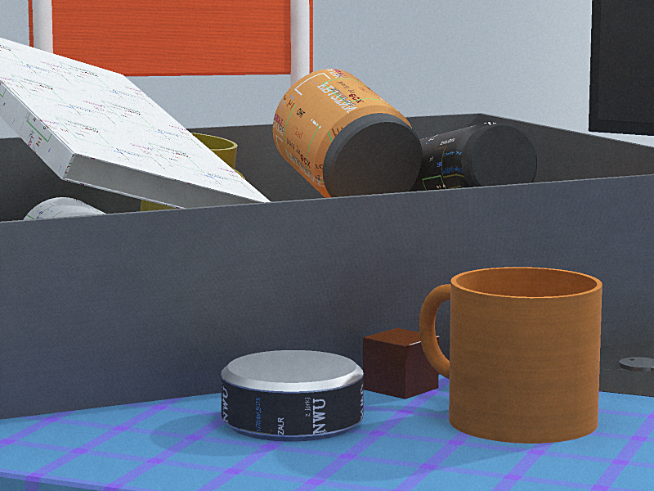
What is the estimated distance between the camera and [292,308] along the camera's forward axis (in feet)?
3.628

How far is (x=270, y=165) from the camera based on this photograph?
151.6 cm

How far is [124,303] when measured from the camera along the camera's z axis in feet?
3.466

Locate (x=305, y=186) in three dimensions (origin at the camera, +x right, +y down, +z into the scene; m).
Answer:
(-0.019, -0.052, 1.534)

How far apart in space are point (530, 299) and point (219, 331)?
21.7cm

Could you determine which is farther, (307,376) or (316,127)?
(316,127)

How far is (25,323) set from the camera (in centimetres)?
103.2

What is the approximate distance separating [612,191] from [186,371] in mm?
331

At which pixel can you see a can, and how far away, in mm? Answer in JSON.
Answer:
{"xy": [292, 395], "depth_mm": 984}

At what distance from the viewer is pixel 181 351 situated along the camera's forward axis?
107.8cm

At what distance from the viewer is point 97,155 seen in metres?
1.128

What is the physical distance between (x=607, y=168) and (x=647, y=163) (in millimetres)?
57

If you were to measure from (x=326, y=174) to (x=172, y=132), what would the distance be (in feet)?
0.404

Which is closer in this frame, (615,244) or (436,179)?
(615,244)

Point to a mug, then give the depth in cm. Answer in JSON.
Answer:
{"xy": [519, 353], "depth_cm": 98.0}

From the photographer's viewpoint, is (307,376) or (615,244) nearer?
(307,376)

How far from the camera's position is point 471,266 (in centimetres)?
115.8

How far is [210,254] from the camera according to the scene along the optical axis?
42.33 inches

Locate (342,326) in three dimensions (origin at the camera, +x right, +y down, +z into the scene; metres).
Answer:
(0.010, 0.053, 1.124)
